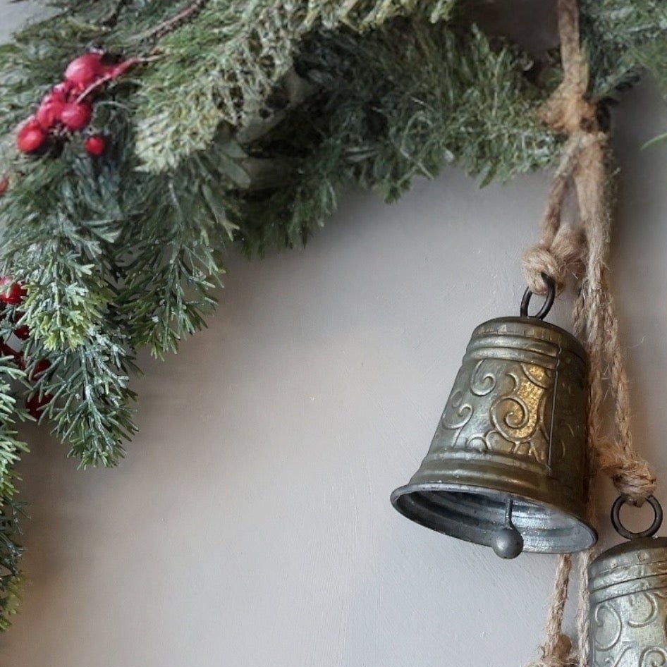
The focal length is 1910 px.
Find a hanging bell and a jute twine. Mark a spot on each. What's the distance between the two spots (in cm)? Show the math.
Hanging bell: pixel (510, 442), depth: about 72.5 cm
Jute twine: pixel (605, 390), depth: about 78.3 cm
Difference across the image: about 4.5 cm
Depth difference = 78.3 - 72.5 = 5.8 cm
Straight-line distance = sqrt(difference across the image^2 + depth difference^2) = sqrt(4.5^2 + 5.8^2) = 7.3 cm
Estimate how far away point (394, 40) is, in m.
0.77
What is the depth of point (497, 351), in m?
0.74
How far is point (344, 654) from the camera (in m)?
0.78
